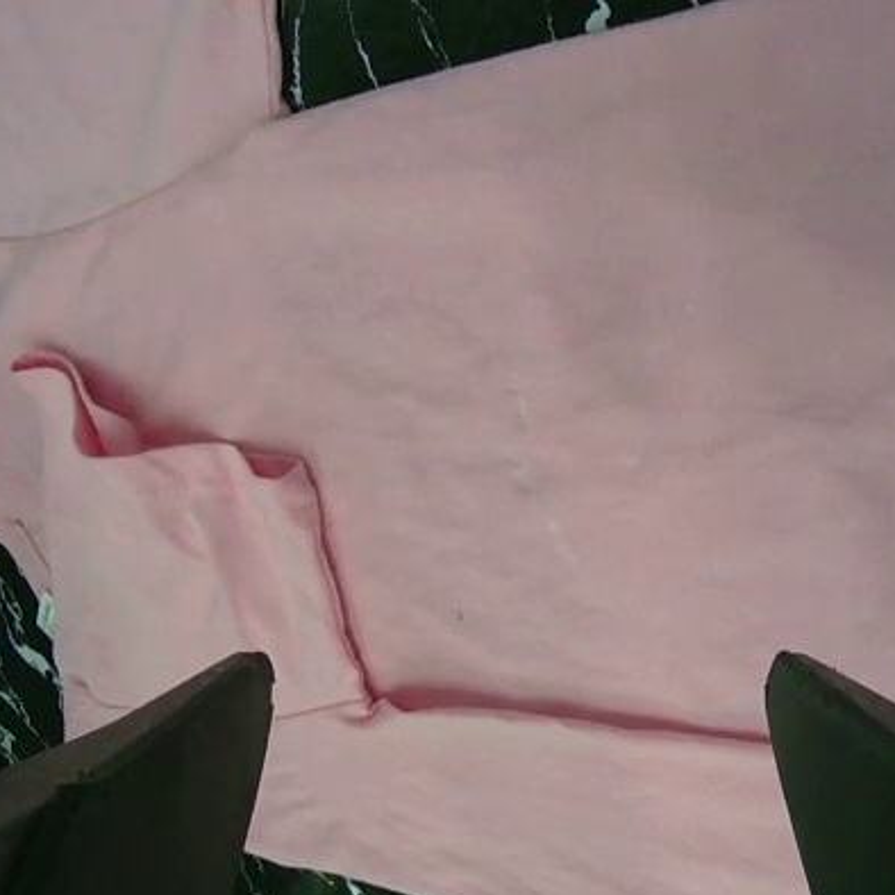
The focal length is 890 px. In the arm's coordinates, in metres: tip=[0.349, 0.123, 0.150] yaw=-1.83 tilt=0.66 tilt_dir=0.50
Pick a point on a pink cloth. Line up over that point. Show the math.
Pink cloth: pixel (703, 341)
Going straight down, the gripper lands at: (740, 453)
Offset right in the picture ≈ -0.014 m
Offset up in the picture ≈ 0.032 m
Picture right, in the arm's axes = (cos(yaw), sin(yaw)) = (cos(-1.83), sin(-1.83)) = (-0.256, -0.967)
Picture up, in the arm's axes = (-sin(yaw), cos(yaw)) = (0.967, -0.256)
Move = offset right × picture right + offset up × picture up = -0.014 × (-0.256, -0.967) + 0.032 × (0.967, -0.256) = (0.035, 0.005) m
New position = tip + move = (0.349, 0.123) + (0.035, 0.005) = (0.384, 0.128) m
Distance to move = √(0.035² + 0.005²) = 0.035 m
Lined up to begin with (within 0.02 m)? 0.035 ≥ 0.02, so no
